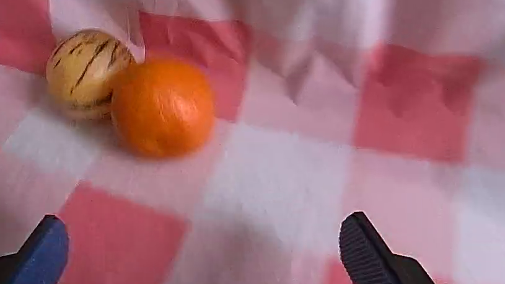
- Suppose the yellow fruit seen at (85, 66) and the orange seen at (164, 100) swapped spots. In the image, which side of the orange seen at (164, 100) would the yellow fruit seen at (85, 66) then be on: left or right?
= right
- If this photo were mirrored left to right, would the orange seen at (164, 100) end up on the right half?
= yes
